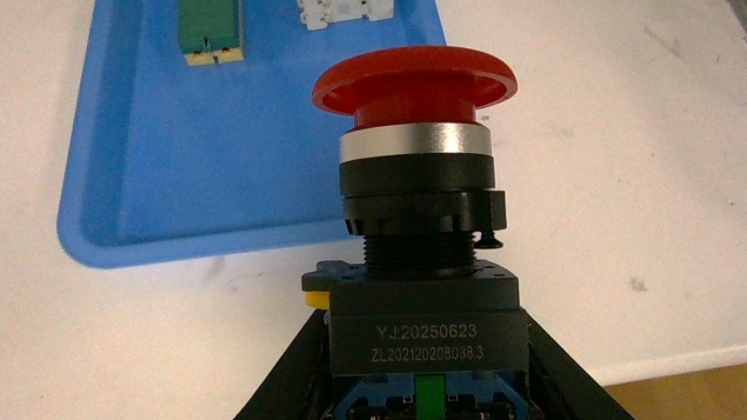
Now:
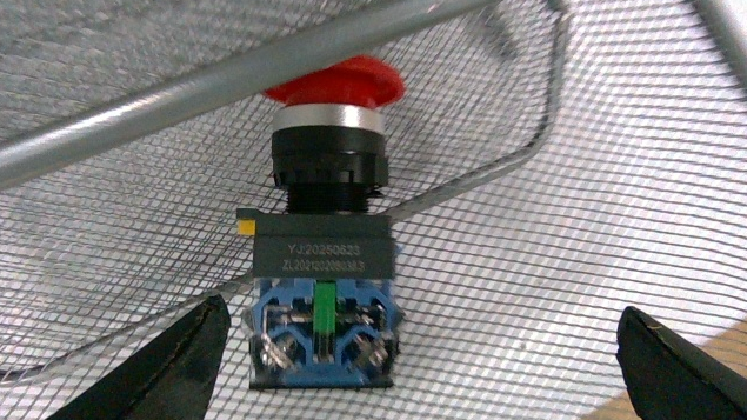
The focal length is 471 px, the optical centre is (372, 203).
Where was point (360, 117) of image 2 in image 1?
moved
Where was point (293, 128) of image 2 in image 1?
moved
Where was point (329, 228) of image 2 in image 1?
moved
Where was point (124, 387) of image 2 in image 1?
on the gripper
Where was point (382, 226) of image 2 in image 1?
moved
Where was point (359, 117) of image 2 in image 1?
moved
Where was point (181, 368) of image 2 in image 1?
on the gripper
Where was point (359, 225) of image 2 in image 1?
moved
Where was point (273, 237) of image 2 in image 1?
moved
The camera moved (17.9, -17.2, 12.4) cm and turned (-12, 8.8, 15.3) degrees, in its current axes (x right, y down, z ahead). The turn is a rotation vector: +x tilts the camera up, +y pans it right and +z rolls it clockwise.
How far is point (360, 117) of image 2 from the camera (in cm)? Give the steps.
Match in image 1: it moved, so can't triangulate
Depth by eye ~ 11.5 cm
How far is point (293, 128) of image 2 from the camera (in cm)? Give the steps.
Match in image 1: it moved, so can't triangulate
Depth by eye ~ 11.5 cm
